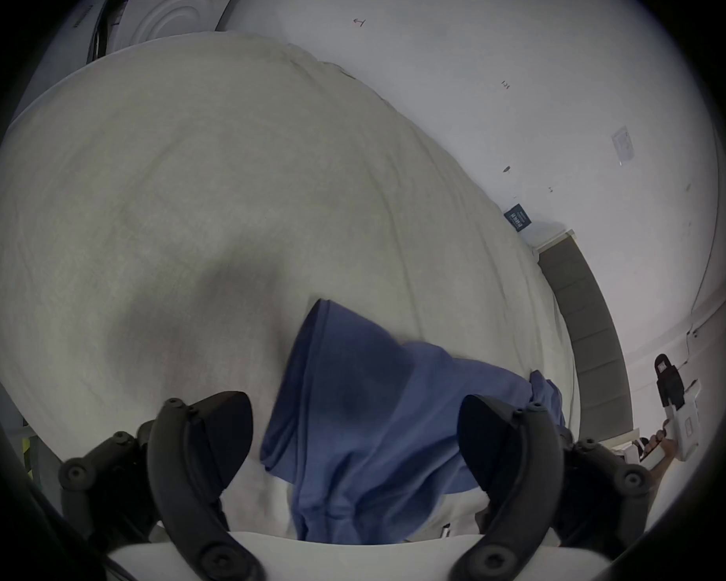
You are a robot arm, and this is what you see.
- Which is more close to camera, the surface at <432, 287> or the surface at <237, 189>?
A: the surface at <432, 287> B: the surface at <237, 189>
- B: the surface at <237, 189>
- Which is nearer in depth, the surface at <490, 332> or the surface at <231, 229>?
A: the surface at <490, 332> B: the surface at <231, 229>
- B: the surface at <231, 229>
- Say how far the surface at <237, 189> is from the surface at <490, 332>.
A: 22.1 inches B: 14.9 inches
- B: 14.9 inches
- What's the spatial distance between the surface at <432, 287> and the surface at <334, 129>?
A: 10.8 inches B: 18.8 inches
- A: 10.8 inches
